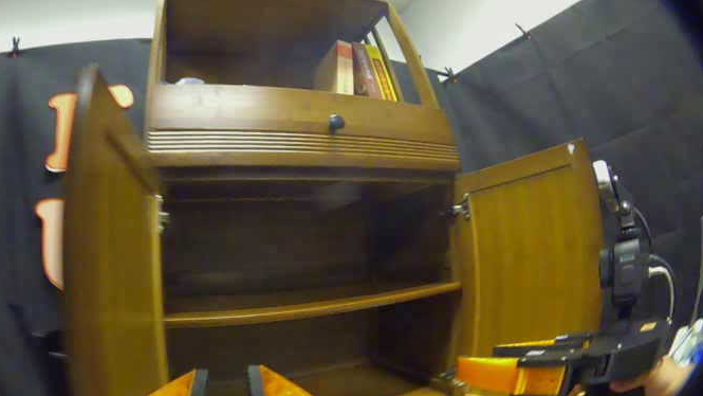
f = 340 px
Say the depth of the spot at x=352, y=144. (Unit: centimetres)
56.0

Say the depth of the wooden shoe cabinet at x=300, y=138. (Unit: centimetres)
51.7

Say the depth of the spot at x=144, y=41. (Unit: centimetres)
95.4

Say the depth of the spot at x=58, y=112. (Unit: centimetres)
72.9

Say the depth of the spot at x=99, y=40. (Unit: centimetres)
87.2

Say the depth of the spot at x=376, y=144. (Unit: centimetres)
58.3

